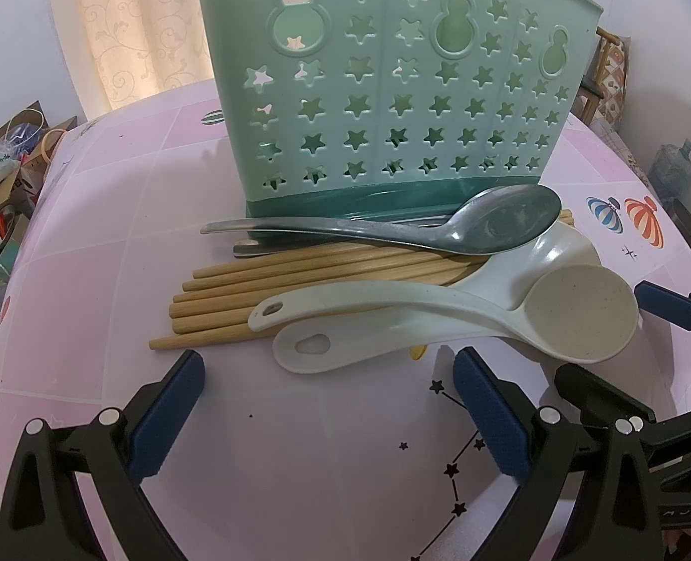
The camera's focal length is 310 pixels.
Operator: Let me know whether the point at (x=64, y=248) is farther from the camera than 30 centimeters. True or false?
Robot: false
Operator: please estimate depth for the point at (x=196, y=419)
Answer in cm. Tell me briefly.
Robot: In camera coordinates, the point at (x=196, y=419) has a depth of 9.4 centimeters.
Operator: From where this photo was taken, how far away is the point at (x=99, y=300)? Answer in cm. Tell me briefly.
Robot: From the viewpoint of this photo, the point at (x=99, y=300) is 11.8 centimeters away.
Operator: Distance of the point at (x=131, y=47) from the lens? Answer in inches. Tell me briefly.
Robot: The point at (x=131, y=47) sits 26.2 inches from the camera.
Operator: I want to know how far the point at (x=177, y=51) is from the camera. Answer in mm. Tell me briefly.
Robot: Looking through the camera, the point at (x=177, y=51) is about 756 millimeters away.
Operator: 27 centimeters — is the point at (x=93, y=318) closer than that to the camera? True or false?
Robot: true
